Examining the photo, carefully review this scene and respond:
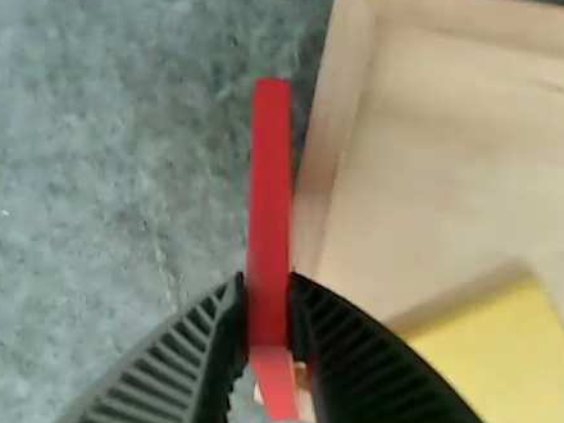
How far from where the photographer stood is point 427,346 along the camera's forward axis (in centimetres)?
15.4

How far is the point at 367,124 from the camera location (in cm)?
15.0

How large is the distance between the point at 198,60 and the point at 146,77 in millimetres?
17

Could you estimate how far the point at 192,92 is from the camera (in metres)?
0.163

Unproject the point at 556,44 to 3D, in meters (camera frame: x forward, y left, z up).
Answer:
(0.127, -0.061, 0.037)

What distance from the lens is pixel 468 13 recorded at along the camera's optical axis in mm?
130

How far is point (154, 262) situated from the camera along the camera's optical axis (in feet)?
0.596

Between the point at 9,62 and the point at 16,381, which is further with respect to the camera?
the point at 16,381

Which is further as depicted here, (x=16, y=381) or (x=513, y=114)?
(x=16, y=381)

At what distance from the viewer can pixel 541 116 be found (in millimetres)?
138

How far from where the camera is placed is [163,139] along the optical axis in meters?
0.169

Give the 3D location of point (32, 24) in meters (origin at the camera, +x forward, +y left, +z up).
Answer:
(0.172, 0.072, 0.054)

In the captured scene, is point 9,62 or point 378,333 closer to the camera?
point 378,333

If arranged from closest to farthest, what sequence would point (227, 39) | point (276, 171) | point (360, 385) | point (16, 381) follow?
point (360, 385) < point (276, 171) < point (227, 39) < point (16, 381)

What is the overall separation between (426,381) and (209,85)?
10.2 centimetres

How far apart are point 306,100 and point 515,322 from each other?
7.9 cm

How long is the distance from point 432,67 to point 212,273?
3.42 inches

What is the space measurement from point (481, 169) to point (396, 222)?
2.6 cm

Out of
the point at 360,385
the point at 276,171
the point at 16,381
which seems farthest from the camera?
the point at 16,381

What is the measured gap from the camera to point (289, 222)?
12.7 cm

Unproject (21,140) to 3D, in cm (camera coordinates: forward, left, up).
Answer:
(18.4, 8.0, 2.2)

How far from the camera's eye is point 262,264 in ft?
0.405

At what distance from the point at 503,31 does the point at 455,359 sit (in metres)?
0.084
